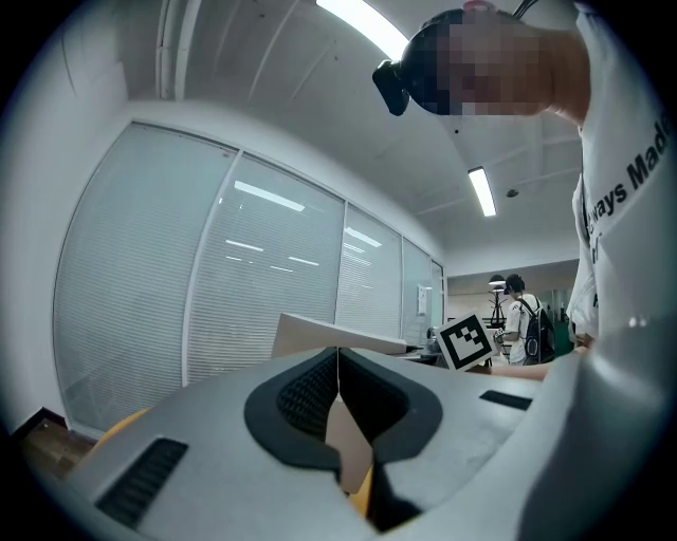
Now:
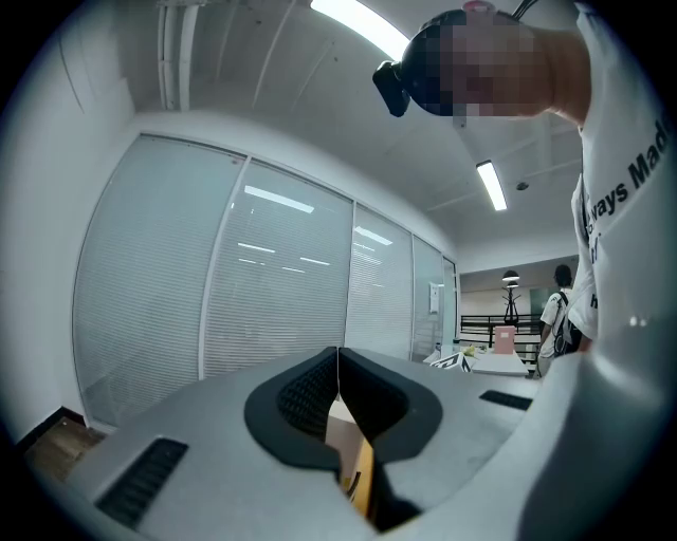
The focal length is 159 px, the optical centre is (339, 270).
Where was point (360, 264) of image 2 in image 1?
[349, 265]
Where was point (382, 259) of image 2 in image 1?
[371, 260]
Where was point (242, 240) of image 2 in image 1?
[230, 236]
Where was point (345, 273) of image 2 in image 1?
[334, 273]
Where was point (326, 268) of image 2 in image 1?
[315, 268]
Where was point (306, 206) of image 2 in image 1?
[296, 204]
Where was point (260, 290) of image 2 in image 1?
[247, 288]
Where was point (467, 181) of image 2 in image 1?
[457, 186]
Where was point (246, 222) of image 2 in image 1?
[235, 218]
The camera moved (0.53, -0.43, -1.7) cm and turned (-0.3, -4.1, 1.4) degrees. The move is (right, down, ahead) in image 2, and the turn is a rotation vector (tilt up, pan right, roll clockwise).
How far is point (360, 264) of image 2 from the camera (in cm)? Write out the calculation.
Match in image 1: (349, 265)
Lens distortion: small
With the camera's turn undone = (349, 265) rotated by (0.3, 4.1, -1.4) degrees = (360, 264)
Parallax in x = 360 - 360 = 0 px, too small to triangulate
Estimated depth ≈ 157.8 cm
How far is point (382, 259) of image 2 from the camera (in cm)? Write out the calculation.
Match in image 1: (371, 260)
Lens distortion: small
With the camera's turn undone = (371, 260) rotated by (0.3, 4.1, -1.4) degrees = (383, 258)
Parallax in x = 383 - 382 = 1 px, too small to triangulate
Estimated depth ≈ 177.8 cm
